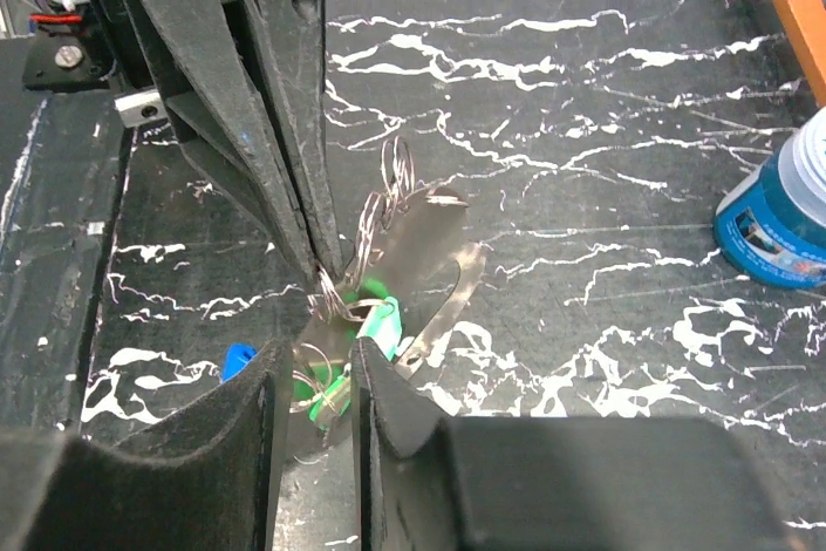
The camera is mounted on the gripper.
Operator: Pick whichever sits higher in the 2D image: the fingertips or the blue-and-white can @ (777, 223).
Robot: the blue-and-white can @ (777, 223)
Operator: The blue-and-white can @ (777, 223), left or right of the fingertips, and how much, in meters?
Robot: 0.210 meters right
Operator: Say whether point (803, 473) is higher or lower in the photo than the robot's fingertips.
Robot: lower
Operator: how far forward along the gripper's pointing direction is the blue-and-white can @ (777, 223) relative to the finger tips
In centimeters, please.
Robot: 8.8 centimeters
